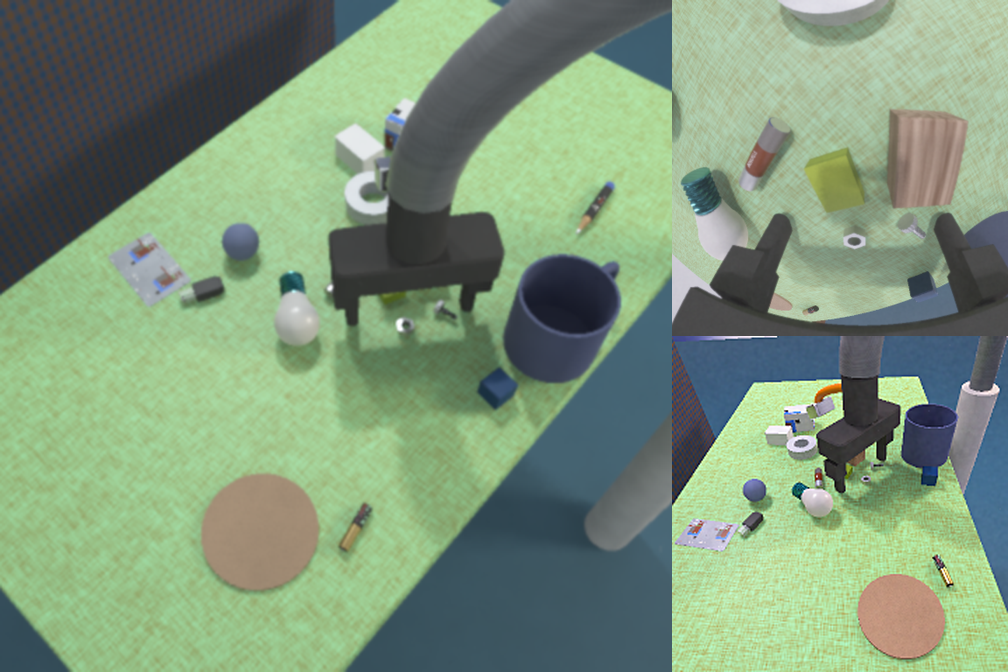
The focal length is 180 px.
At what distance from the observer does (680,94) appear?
9.5cm

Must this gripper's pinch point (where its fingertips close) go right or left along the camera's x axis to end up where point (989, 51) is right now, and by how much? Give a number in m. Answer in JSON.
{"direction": "right", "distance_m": 0.071}

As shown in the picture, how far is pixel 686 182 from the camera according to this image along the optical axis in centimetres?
8.8

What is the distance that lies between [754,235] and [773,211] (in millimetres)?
47

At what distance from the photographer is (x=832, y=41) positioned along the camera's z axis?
7.6 centimetres

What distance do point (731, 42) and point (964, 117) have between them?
0.151 m

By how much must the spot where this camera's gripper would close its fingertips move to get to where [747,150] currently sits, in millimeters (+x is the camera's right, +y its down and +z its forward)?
(-79, -52, -7)

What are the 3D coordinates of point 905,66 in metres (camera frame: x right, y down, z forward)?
(0.032, -0.053, 0.078)

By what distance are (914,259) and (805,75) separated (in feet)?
0.564

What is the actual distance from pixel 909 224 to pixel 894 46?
108 millimetres

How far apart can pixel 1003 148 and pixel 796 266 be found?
21.4cm

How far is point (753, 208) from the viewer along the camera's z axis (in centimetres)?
13.3

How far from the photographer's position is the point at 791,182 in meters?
0.117

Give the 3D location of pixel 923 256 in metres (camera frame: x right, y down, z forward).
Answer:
(0.077, 0.085, 0.141)

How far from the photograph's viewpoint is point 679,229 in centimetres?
18.2

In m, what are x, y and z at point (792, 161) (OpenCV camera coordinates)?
(-0.030, -0.004, 0.110)

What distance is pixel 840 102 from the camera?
0.091 meters

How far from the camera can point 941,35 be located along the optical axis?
6.6 cm

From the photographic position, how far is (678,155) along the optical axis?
121 millimetres

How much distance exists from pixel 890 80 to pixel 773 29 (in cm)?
7.2
